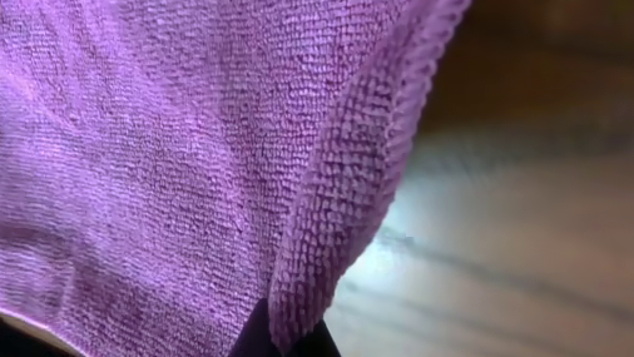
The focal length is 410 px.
What is the depth value of the purple fabric @ (135,144), in cm? Just the number.
=> 14.1
Could you estimate how far pixel (571,24) is from the camera, in cm? Just the number.
=> 9.1
please estimate depth for pixel (555,175)
Use cm. Just the number.
=> 10.5
Tell me the distance between the camera and pixel (320,38). Use cm. Just the number.
=> 10.6
If I drew a straight line from the purple fabric @ (135,144) to pixel (571,24), how long would it be, in cm? Just the number.
=> 13.1
